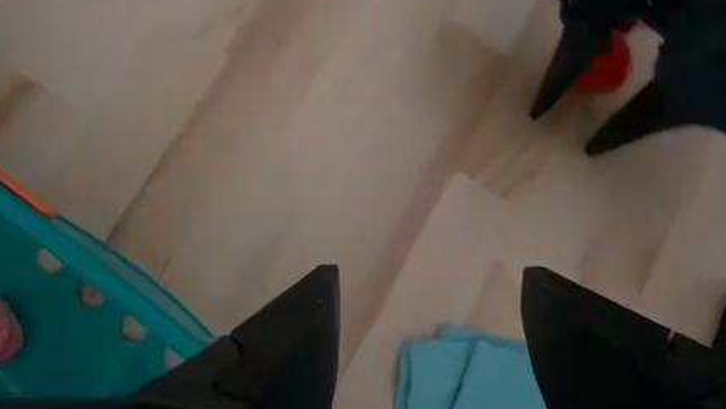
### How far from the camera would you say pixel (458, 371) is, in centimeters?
29 cm

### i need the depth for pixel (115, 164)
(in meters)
0.28 m

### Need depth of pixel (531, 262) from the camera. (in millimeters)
313 mm

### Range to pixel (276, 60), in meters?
0.30 m

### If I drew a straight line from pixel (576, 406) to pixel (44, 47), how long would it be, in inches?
12 in

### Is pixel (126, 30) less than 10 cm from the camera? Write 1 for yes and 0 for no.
0

